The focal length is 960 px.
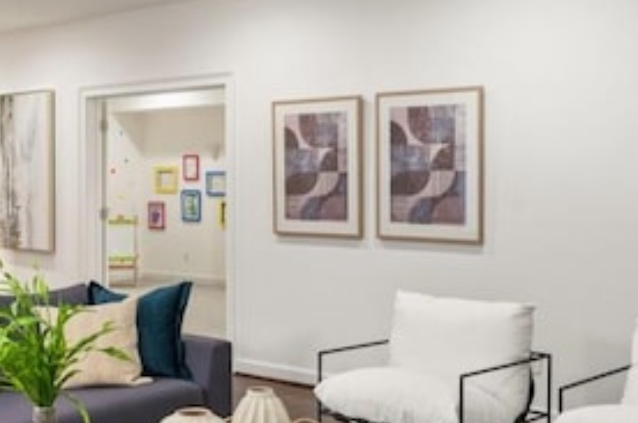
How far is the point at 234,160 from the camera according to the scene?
6.73 metres

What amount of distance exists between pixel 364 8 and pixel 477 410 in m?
2.94

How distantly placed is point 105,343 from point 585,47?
9.74ft

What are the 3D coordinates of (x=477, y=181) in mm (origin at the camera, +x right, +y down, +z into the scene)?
(878, -172, 5691)

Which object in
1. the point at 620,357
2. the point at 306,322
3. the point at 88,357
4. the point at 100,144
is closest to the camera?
the point at 88,357

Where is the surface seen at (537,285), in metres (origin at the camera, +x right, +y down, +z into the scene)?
(1.17, 0.40, 5.55)

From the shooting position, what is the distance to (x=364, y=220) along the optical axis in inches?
241

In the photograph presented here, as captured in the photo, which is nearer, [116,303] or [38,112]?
[116,303]

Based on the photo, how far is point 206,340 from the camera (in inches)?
181

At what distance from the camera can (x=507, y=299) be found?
5637 millimetres

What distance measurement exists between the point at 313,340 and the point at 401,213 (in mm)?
1073

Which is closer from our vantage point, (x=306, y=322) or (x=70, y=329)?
(x=70, y=329)

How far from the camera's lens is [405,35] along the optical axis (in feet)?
19.5

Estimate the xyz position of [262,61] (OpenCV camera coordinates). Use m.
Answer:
(-0.39, -1.02, 6.57)

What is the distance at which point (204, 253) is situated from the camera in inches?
294

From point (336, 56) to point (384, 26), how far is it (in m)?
0.38

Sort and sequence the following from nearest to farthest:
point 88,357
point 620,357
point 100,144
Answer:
point 88,357 → point 620,357 → point 100,144

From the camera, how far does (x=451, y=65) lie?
5.80 meters

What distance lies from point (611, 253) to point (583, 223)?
21 centimetres

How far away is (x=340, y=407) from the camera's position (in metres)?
4.27

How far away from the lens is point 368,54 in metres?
6.10

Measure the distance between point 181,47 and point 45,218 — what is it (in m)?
2.01

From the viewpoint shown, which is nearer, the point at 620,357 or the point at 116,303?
the point at 116,303
